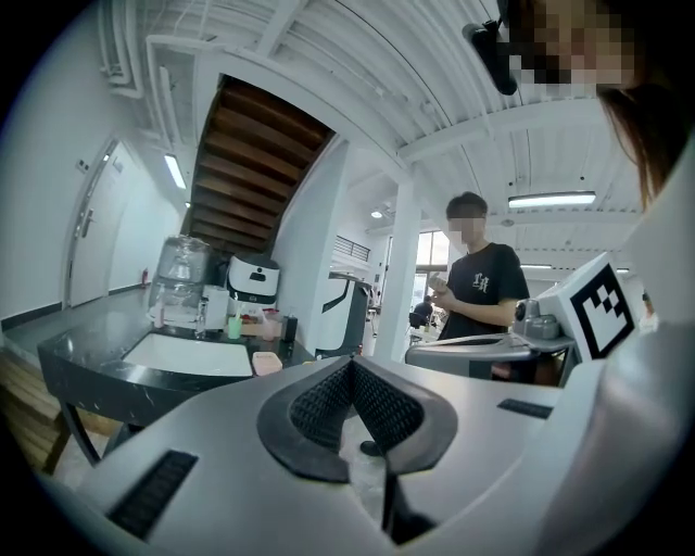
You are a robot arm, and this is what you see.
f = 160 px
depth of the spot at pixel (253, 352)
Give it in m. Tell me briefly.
Estimated at 0.61 m.
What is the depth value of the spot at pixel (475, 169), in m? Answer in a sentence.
That's 1.57 m.
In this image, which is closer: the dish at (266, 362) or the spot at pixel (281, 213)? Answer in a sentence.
That would be the dish at (266, 362).
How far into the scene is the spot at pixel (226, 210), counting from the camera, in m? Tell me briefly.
Close to 1.89 m.
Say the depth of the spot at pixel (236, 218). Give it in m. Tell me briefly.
2.18 m from the camera.
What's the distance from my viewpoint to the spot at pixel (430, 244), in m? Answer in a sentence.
It's 5.68 m away.
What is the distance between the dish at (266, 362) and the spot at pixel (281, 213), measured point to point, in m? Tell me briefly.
2.15 m or so.
